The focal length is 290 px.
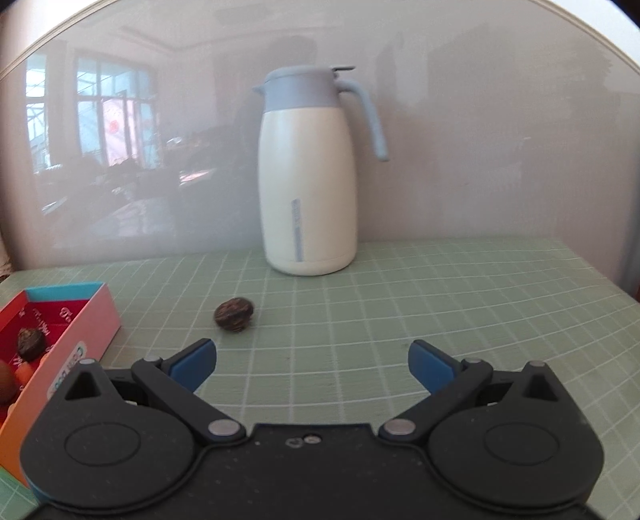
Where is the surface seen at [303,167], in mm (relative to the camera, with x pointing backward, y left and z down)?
(-324, 12, -117)

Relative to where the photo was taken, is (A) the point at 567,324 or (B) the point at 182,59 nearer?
(A) the point at 567,324

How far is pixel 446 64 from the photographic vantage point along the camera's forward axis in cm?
36.3

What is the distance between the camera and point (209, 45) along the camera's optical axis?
349mm

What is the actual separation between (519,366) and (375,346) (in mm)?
137

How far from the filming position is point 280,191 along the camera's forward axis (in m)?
0.340

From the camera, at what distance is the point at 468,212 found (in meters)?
0.469

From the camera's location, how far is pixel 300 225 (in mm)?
346

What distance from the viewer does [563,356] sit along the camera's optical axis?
0.203 meters

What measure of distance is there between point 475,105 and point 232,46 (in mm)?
406

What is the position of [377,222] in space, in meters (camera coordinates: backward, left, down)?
(-0.478, -0.105, -0.080)

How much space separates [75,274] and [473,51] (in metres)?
0.801

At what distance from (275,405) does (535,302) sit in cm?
31.7

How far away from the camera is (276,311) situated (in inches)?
12.34

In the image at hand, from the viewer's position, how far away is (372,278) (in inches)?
14.43

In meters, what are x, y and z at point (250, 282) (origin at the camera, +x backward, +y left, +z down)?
(-0.376, 0.081, 0.014)

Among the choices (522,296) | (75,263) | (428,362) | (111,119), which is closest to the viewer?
(428,362)

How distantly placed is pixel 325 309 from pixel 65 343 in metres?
0.262

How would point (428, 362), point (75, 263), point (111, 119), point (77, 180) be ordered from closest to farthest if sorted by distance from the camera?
point (428, 362), point (111, 119), point (77, 180), point (75, 263)

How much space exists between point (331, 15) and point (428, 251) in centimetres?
40.3

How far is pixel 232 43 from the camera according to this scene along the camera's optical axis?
35.1cm

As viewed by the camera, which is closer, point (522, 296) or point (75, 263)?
point (522, 296)

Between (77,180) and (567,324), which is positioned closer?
(567,324)
